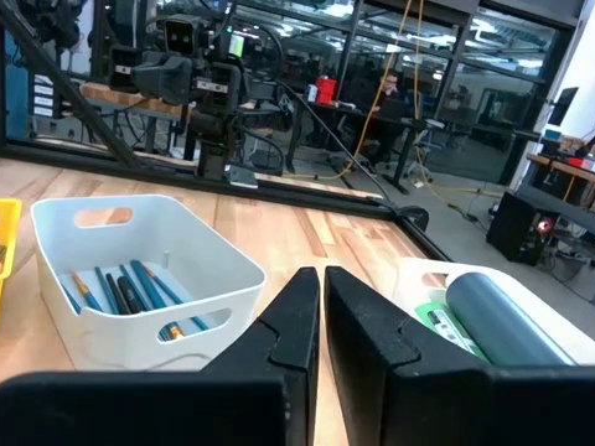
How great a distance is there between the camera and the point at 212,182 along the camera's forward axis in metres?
0.727

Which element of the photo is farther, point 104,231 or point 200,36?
point 200,36

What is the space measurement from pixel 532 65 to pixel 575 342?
14.342 ft

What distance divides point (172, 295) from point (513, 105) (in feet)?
14.301

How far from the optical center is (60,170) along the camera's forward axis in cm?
67.1

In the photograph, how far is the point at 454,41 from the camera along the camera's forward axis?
3672 millimetres

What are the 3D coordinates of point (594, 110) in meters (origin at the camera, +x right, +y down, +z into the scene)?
(2.661, -1.006, 3.605)

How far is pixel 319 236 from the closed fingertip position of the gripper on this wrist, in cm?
54.2

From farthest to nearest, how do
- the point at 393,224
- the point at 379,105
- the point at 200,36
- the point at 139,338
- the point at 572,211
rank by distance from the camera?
the point at 379,105, the point at 572,211, the point at 393,224, the point at 200,36, the point at 139,338

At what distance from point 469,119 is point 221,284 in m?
4.082

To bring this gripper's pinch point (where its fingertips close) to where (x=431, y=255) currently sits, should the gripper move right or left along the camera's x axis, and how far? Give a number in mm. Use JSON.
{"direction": "right", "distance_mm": 213}

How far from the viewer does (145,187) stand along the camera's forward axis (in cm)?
68.4

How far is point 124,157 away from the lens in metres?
0.704

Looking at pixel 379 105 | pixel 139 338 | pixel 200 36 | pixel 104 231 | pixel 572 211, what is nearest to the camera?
pixel 139 338

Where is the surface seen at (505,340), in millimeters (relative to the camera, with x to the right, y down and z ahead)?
(169, 95, 327)

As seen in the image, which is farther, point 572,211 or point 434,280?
point 572,211

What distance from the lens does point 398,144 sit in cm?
367.7

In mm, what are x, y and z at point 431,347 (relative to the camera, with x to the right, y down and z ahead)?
(21, 20, 63)

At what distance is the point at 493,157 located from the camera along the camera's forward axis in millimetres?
4049

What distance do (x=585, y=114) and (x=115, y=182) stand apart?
4255 mm

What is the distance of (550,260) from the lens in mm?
2948

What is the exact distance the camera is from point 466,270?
43.3cm

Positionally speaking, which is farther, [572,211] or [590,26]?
[590,26]

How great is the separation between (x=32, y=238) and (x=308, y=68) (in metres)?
3.307

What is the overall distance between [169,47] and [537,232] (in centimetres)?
286.7

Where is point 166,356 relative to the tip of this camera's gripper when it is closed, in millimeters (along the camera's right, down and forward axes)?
(-98, 72, 162)

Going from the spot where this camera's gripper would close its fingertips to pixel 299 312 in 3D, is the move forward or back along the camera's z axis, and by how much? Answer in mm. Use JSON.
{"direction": "back", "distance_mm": 32}
